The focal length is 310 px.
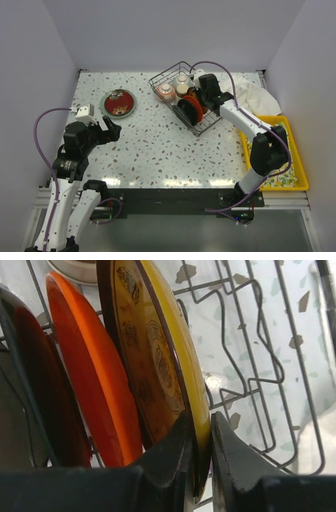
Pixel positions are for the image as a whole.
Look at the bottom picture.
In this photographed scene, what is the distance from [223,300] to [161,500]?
281 mm

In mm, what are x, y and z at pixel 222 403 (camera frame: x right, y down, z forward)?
(56, 18, 308)

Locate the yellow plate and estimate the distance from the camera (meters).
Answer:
(154, 336), 0.158 meters

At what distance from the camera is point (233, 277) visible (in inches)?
11.88

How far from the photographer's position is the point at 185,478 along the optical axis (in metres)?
0.068

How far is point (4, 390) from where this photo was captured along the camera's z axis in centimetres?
20.9

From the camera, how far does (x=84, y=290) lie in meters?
0.274

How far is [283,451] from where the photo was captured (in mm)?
328

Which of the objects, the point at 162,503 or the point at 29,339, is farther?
the point at 29,339

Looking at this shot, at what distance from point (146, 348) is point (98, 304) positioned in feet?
0.408

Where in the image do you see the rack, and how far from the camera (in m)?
[327,306], 0.202 m

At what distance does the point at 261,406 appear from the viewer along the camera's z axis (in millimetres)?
319

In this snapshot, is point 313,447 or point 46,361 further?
point 313,447

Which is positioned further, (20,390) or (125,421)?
(20,390)

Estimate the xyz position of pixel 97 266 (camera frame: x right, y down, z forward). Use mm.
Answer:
(-40, -69, 180)

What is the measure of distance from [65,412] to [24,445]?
0.073 metres

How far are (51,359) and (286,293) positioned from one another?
0.256 m

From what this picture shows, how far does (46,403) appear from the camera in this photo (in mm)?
142

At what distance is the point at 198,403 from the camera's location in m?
0.111
